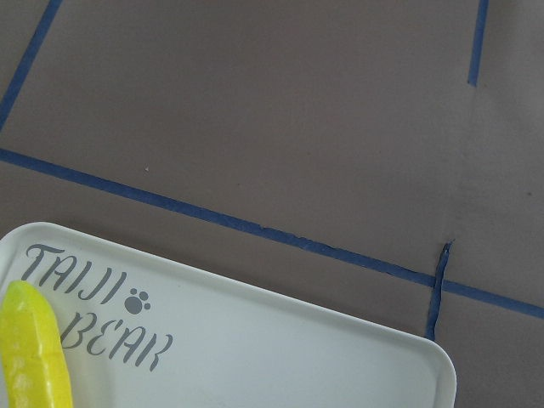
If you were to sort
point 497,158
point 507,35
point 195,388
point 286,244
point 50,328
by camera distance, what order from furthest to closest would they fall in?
1. point 507,35
2. point 497,158
3. point 286,244
4. point 195,388
5. point 50,328

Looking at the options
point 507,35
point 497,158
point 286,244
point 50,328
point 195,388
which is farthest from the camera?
point 507,35

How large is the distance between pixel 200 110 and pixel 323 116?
11.4cm

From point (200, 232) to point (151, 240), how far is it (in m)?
0.040

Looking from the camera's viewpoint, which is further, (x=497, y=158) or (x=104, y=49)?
(x=497, y=158)

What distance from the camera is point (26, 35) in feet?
1.137

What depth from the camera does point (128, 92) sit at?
0.350 metres

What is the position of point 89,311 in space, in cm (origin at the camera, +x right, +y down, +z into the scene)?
(-14.2, 8.2, 30.7)

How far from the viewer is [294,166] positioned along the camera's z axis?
358 millimetres

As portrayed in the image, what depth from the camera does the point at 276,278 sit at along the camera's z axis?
33.5cm

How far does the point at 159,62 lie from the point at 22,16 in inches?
4.97

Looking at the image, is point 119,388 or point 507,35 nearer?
point 119,388

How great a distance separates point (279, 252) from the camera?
0.340 meters

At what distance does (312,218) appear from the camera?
0.350 metres

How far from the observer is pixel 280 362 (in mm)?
320

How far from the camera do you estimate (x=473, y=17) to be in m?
0.421

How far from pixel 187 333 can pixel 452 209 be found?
0.862 feet

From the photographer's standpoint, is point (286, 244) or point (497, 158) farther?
point (497, 158)

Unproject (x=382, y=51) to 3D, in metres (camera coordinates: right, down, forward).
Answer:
(0.111, -0.155, 0.396)

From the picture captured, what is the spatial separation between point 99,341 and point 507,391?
347mm

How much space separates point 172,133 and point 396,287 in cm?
24.0

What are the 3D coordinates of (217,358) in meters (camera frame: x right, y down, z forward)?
(-0.044, 0.121, 0.314)

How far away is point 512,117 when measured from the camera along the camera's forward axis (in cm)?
40.2
